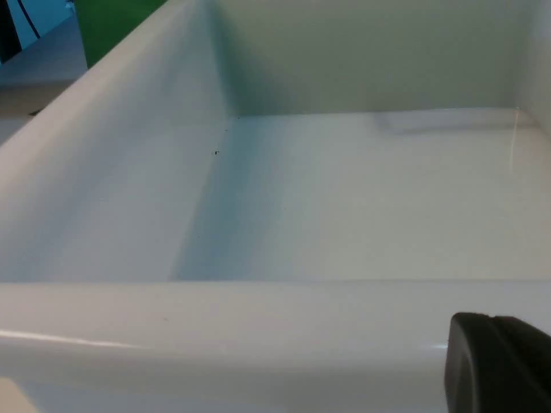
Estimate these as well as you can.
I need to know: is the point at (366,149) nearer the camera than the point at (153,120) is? No.
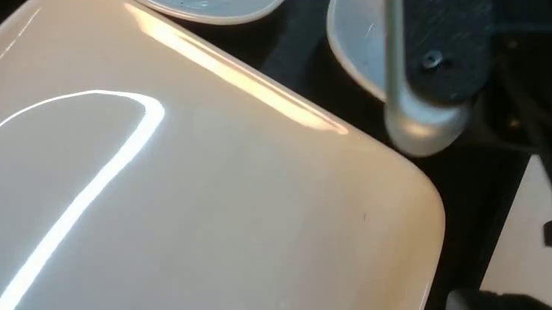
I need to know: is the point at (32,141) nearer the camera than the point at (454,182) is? Yes.
